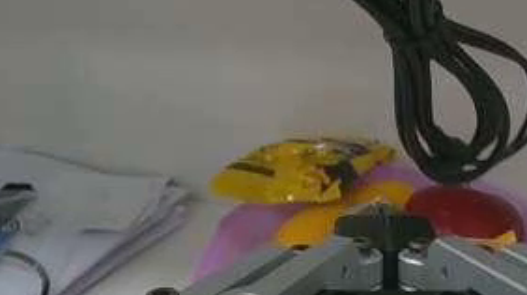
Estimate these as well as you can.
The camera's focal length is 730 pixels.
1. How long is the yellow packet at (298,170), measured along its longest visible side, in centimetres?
10.0
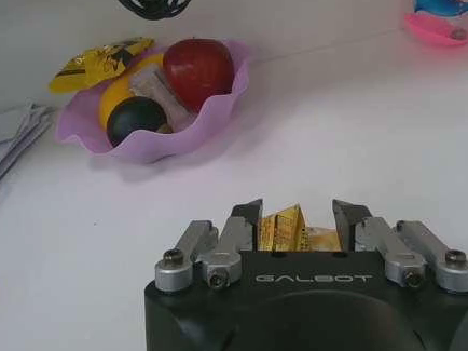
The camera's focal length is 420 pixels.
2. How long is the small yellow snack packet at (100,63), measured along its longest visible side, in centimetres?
13.6
